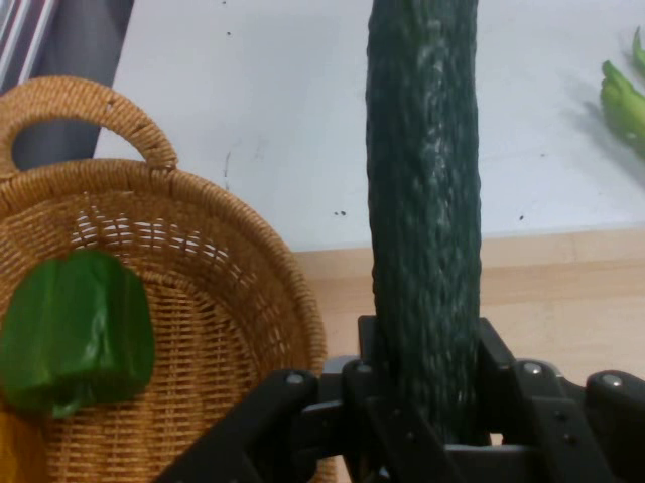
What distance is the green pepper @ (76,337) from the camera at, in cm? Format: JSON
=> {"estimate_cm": 30.1}
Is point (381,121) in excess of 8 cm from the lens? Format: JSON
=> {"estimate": true}
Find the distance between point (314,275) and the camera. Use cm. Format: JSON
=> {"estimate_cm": 39.1}
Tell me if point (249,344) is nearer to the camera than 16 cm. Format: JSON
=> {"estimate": false}
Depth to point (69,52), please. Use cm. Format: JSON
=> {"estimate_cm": 79.5}
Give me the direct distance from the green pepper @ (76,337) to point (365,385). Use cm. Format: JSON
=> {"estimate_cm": 21.8}
